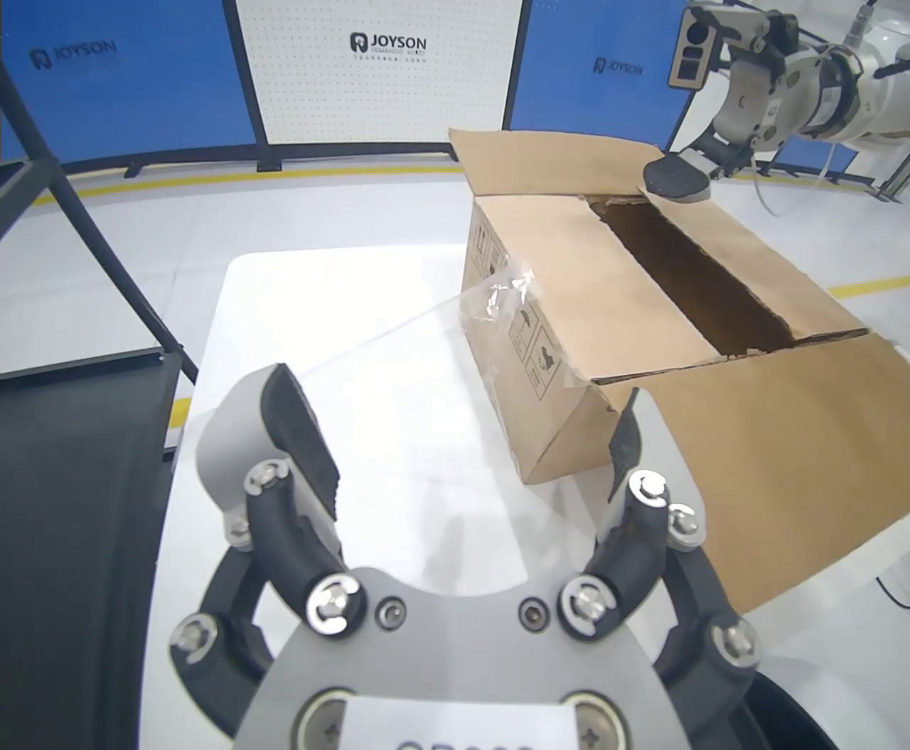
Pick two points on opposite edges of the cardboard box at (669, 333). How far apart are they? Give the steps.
Physical size ≈ 32.5 cm
Opposite edges: (547, 480), (753, 234)
Size in pixels = √((753 − 547)² + (480 − 234)²) = 321 px
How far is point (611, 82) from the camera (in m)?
2.129
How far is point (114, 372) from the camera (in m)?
0.573
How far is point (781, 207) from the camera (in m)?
2.538
